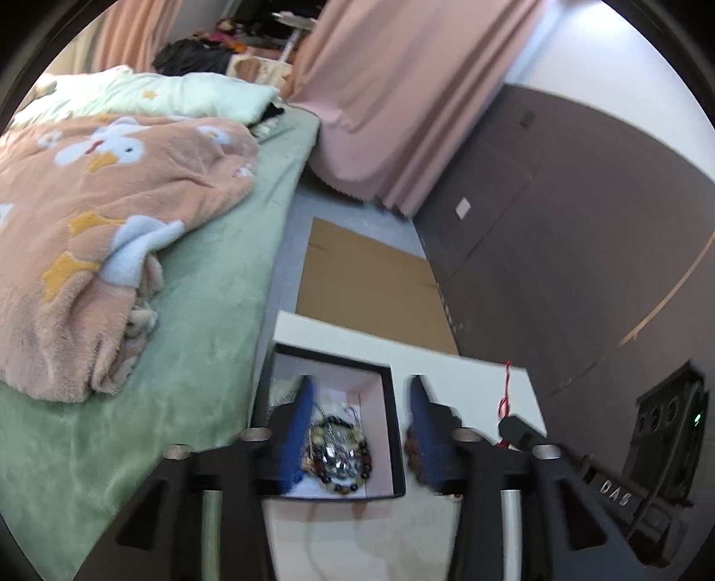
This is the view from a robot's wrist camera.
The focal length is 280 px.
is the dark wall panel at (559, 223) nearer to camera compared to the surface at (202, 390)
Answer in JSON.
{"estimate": false}
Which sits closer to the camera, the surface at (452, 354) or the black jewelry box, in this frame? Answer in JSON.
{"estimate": "black jewelry box"}
